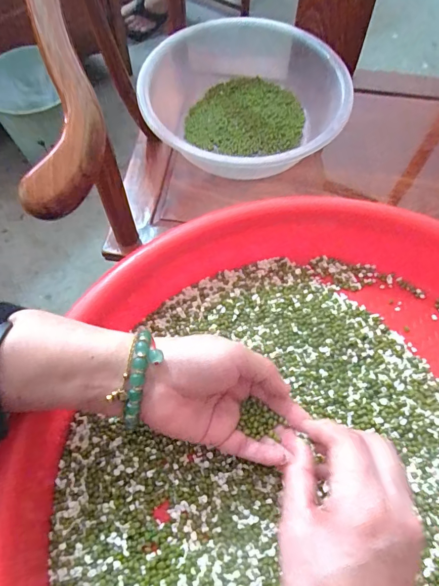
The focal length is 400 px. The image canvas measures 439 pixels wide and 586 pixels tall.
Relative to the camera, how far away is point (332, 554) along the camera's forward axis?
0.647ft

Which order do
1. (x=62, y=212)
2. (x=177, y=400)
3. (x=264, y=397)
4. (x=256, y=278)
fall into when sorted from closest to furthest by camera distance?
(x=177, y=400) → (x=264, y=397) → (x=62, y=212) → (x=256, y=278)

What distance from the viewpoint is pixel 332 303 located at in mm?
411

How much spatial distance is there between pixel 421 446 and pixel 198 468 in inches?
7.63

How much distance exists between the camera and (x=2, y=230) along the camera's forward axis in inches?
40.46

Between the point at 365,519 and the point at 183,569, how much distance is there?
0.570 feet

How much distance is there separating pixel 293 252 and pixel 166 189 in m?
0.251

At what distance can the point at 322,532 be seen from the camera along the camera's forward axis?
0.207 metres

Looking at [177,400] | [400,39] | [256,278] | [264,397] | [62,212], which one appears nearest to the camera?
[177,400]

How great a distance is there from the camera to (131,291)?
364 mm

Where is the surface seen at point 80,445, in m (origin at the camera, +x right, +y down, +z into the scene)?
(-0.120, 0.131, 0.347)

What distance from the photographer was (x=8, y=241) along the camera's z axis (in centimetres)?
103.3

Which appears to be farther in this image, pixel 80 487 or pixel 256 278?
pixel 256 278

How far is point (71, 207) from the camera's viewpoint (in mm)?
363

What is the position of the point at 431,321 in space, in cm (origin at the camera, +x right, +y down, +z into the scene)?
(22.0, 2.9, 41.9)

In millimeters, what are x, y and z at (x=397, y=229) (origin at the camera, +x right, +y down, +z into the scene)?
(181, -64, 409)

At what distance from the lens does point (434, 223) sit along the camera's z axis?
39.7 cm

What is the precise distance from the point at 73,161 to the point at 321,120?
404 mm

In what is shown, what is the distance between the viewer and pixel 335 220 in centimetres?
40.6

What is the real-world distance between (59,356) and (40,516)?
0.460ft

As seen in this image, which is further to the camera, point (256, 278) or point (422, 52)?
point (422, 52)

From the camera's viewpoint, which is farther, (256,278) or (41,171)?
(256,278)

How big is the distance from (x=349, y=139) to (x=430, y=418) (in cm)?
45.5
